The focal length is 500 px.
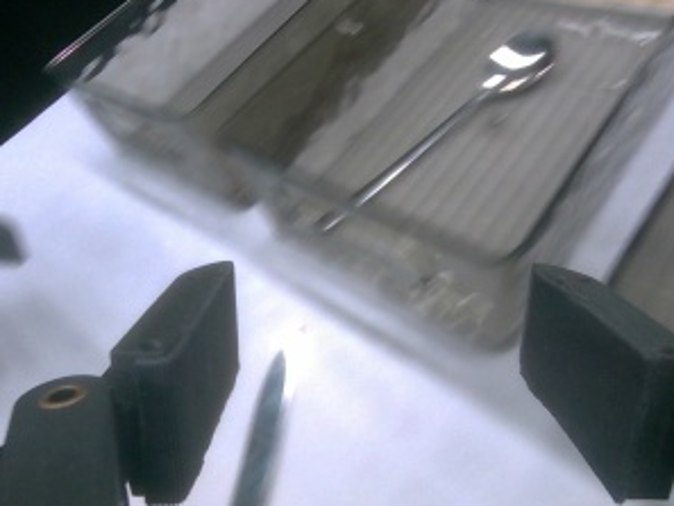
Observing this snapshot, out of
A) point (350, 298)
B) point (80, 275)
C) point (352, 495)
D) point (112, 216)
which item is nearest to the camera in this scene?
point (352, 495)

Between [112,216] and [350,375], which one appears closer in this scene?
[350,375]

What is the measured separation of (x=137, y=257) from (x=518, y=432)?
240 mm

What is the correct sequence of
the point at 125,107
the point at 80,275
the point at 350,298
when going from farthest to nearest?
the point at 80,275 → the point at 125,107 → the point at 350,298

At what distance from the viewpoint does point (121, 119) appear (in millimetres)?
311

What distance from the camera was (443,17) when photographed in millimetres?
366

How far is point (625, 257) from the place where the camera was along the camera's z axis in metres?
0.228

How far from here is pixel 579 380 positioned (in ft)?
0.265

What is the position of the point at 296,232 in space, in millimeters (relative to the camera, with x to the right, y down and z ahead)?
(-22, -11, 266)

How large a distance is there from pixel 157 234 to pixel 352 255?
0.150 meters

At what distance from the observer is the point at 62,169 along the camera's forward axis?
0.388m

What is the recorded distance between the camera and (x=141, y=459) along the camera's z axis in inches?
2.64

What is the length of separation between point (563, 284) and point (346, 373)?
15.8 centimetres

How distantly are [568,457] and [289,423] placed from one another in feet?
0.384

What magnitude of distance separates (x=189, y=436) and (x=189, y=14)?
40.1 centimetres

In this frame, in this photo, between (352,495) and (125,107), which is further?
(125,107)

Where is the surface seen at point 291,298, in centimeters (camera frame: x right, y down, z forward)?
(-2.4, 2.4, 26.5)

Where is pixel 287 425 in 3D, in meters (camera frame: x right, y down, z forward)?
(-0.023, 0.079, 0.225)

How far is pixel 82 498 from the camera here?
47 mm

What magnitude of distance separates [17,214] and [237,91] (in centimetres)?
22.2

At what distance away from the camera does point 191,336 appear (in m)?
0.072

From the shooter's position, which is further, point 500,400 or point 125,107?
point 125,107

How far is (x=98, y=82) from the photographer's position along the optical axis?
1.158 feet
